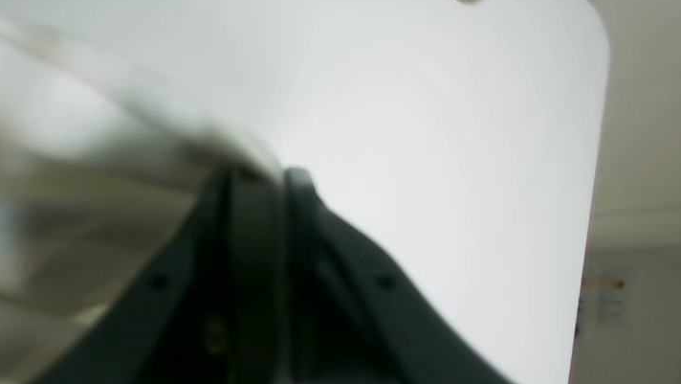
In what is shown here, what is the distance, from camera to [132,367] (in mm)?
62

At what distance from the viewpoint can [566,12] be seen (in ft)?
1.898

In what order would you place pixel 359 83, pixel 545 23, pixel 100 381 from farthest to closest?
pixel 545 23
pixel 359 83
pixel 100 381

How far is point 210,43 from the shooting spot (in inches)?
12.63

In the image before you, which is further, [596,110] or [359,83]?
[596,110]

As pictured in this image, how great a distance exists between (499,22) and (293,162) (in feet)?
0.885

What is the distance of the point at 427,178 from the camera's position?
419 millimetres

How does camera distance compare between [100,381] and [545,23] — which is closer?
[100,381]

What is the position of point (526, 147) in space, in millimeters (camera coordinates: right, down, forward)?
(164, -38, 500)

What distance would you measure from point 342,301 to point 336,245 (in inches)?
0.51

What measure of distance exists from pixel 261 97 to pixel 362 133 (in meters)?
0.084

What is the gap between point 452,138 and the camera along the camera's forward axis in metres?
0.443

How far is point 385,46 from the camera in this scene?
16.22 inches

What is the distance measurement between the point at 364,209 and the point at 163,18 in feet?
0.592

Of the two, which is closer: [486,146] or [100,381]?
[100,381]

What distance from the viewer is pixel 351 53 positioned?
0.390 meters

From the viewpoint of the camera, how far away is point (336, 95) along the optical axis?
1.232 feet

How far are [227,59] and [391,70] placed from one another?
0.454 feet

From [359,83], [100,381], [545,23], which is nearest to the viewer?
[100,381]

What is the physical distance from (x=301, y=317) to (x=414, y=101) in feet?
1.127

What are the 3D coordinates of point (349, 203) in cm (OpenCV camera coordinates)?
(0.5, 0.8, 36.8)

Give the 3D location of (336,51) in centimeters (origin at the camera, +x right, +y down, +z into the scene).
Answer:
(-0.5, -9.9, 38.1)

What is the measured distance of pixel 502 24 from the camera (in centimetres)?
50.8
